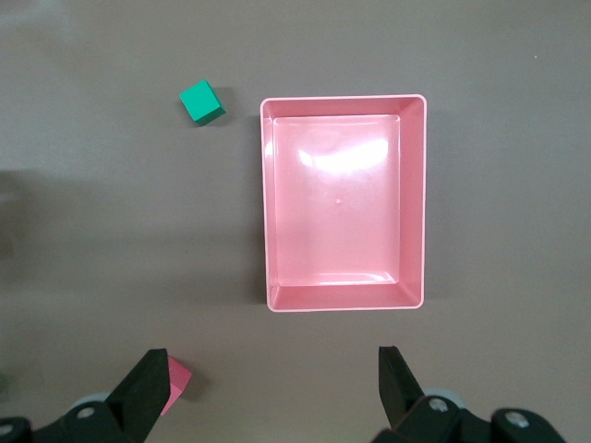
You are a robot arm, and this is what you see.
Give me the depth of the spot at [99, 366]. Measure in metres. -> 0.672 metres.
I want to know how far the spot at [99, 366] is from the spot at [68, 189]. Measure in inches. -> 13.3 inches.
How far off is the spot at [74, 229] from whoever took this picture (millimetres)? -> 639 millimetres.
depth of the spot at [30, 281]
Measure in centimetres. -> 65.2 centimetres.
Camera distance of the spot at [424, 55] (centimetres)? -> 59.6 centimetres.
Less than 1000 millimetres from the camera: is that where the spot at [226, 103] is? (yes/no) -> Yes.
